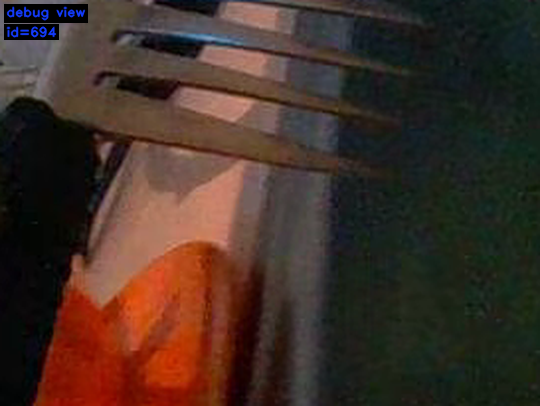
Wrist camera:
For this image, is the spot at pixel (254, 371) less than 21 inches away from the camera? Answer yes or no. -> yes
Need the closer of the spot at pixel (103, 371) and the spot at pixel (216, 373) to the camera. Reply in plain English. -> In the depth comparison of the spot at pixel (103, 371) and the spot at pixel (216, 373), the closer one is the spot at pixel (216, 373).
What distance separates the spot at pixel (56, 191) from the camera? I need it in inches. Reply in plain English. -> The spot at pixel (56, 191) appears at a camera distance of 3.5 inches.
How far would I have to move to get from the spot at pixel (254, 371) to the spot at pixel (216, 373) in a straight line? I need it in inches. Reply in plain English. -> The spot at pixel (254, 371) and the spot at pixel (216, 373) sit about 0.7 inches from each other.
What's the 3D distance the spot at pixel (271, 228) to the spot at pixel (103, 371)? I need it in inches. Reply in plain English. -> Straight-line distance, the spot at pixel (271, 228) to the spot at pixel (103, 371): 3.6 inches.
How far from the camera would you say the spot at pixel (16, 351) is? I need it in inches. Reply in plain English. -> In camera coordinates, the spot at pixel (16, 351) has a depth of 3.0 inches.
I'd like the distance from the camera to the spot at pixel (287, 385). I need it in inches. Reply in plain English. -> The estimated depth of the spot at pixel (287, 385) from the camera is 9.1 inches.
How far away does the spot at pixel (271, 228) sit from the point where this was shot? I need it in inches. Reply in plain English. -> Along the camera's viewing axis, the spot at pixel (271, 228) is 11.0 inches out.
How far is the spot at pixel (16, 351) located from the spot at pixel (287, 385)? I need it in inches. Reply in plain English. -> The direct distance between the spot at pixel (16, 351) and the spot at pixel (287, 385) works out to 6.4 inches.
